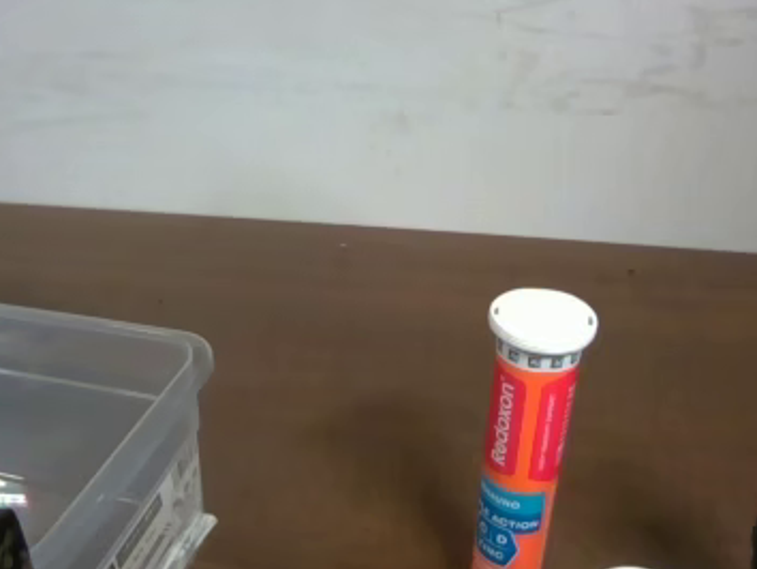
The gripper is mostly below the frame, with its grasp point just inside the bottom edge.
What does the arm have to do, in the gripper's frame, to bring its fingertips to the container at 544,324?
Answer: 0.056m to the right, then 0.029m down, then 0.125m forward.
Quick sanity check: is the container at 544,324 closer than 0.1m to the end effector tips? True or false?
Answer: False.
